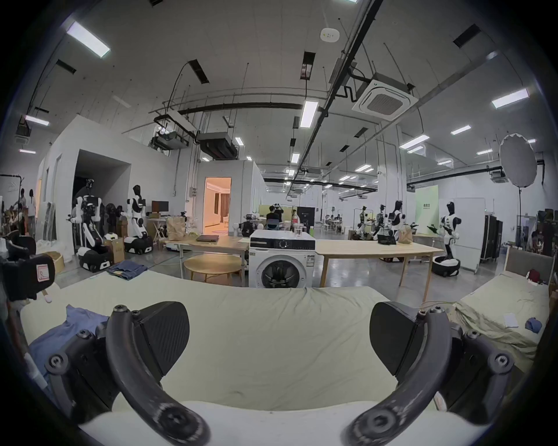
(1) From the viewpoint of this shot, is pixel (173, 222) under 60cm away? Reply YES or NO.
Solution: NO
